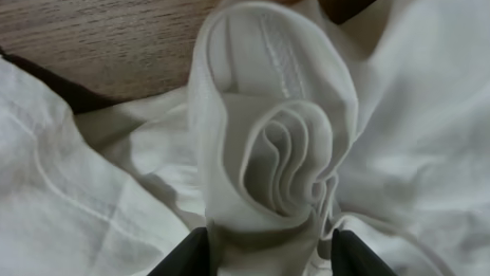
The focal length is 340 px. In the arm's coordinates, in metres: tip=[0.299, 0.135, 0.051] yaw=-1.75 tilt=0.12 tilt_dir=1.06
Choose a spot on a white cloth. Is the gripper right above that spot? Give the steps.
White cloth: at (412, 126)
Spot straight below the gripper: (279, 235)
Offset right in the image ~ 0.045 m
Offset up in the image ~ 0.017 m
Image right, in the arm's axes = (cos(yaw), sin(yaw)) = (cos(-1.75), sin(-1.75)) = (-0.178, -0.984)
Image up, in the arm's axes = (-sin(yaw), cos(yaw)) = (0.984, -0.178)
Move = offset right * image right + offset up * image up = 0.045 * (-0.178, -0.984) + 0.017 * (0.984, -0.178) = (0.009, -0.047) m
Goal = tip + move = (0.299, 0.135) + (0.009, -0.047) = (0.308, 0.088) m
Length of the move = sqrt(0.009**2 + (-0.047)**2) = 0.048 m
Lined up (within 0.02 m)? 0.048 >= 0.02, so no
